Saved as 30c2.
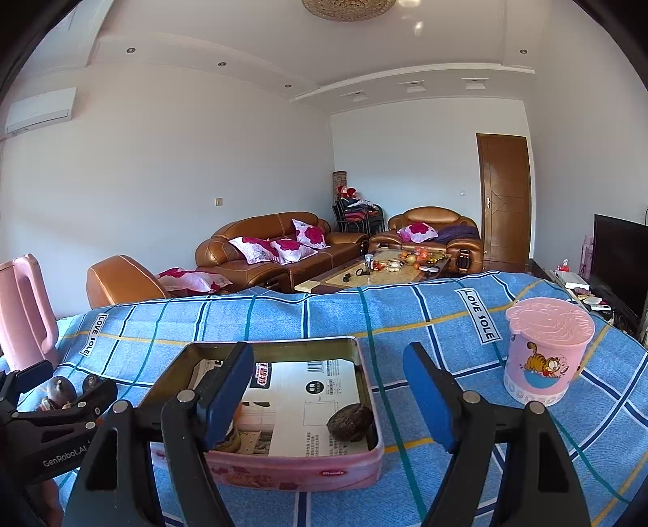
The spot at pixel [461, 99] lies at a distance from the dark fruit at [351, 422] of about 468 cm.
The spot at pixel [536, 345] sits 15 cm from the camera.
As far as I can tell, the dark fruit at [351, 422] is 16 cm from the camera.
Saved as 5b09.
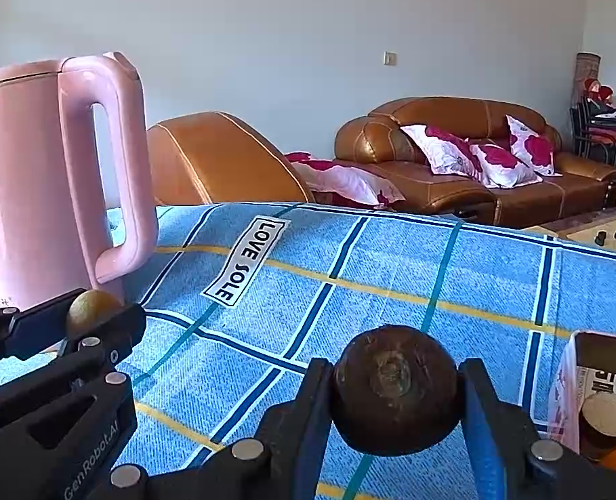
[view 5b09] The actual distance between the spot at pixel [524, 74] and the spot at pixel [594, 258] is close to 360 cm.
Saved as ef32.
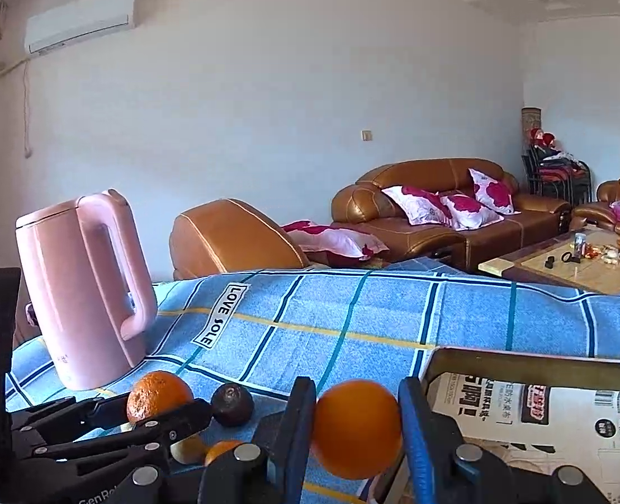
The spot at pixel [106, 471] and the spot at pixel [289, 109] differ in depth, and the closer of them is the spot at pixel [106, 471].
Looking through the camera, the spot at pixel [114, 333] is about 35 cm away.
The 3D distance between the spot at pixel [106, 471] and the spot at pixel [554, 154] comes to 412 cm.
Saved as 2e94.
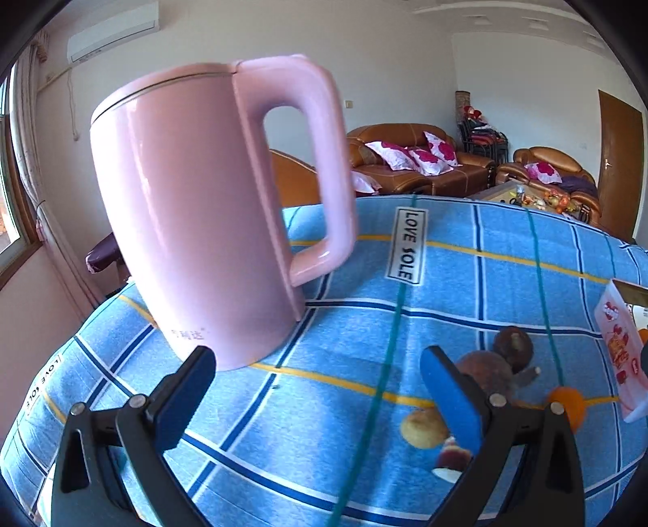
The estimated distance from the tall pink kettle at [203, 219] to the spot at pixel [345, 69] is 279 cm.
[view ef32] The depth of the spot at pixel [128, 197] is 203 cm.
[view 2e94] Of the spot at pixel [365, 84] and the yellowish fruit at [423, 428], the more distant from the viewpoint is the spot at pixel [365, 84].
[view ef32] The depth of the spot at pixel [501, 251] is 213 cm.
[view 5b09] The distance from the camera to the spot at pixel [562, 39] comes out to 316 cm.
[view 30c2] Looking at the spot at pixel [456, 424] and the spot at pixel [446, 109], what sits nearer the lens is the spot at pixel [456, 424].
